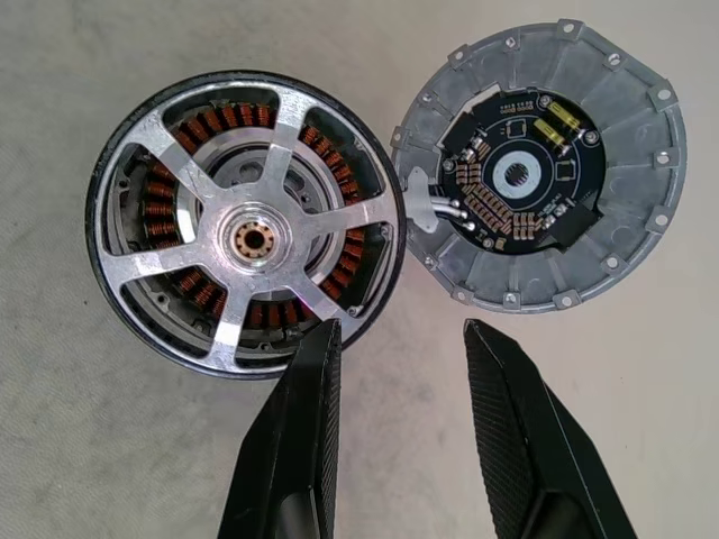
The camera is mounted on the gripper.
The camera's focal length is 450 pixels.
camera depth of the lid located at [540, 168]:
13.2 cm.
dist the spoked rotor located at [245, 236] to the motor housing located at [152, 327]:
3.4 cm.
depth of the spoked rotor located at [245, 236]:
11.7 cm.
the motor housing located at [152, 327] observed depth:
11.5 cm.
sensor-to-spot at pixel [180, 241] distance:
12.4 cm.
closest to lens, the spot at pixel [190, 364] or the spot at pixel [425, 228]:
The spot at pixel [190, 364].
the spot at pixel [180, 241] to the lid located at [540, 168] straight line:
10.7 cm.
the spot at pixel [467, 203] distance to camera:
13.9 cm.
